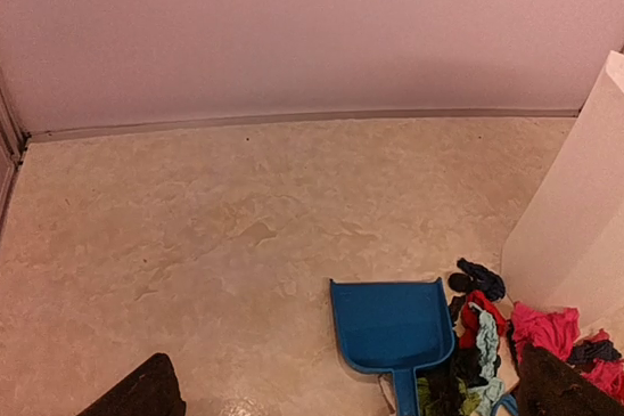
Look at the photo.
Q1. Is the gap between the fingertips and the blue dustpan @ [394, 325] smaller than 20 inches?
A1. Yes

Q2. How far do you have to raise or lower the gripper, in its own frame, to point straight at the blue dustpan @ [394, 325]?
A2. 9.1 inches down

